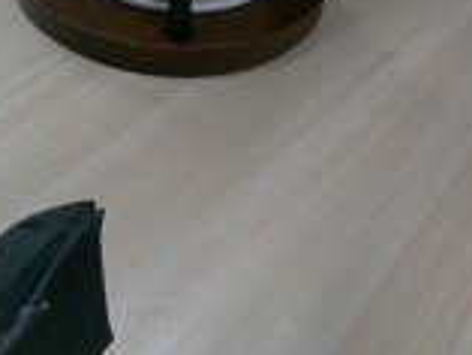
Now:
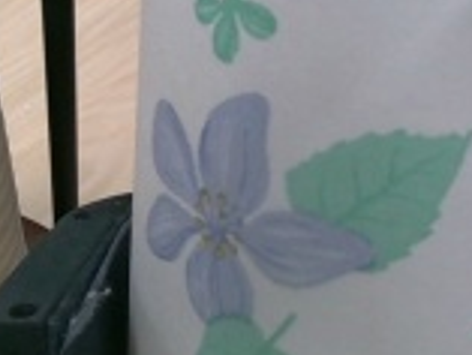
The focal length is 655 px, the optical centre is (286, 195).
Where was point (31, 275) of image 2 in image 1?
on the gripper
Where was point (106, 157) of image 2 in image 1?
out of view
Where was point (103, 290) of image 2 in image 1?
on the gripper
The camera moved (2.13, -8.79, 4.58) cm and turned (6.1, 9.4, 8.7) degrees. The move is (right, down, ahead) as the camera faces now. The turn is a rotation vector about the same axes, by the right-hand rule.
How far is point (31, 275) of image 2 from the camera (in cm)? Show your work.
Same point in image 1: it moves with the camera, so can't triangulate
Depth ≈ 7.0 cm
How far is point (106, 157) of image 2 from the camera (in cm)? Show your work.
Same point in image 1: out of view, so can't triangulate
Depth ≈ 26.9 cm
